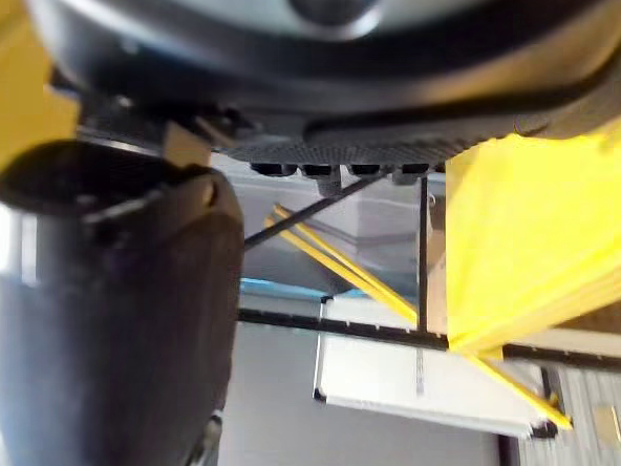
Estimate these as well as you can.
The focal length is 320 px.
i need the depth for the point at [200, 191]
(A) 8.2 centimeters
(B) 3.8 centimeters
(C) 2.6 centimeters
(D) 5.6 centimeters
D
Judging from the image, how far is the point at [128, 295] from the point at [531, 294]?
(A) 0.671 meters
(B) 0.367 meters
B
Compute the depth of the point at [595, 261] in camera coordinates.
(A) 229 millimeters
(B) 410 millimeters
A
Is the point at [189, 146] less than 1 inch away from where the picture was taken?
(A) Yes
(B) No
B
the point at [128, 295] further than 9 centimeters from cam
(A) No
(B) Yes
A
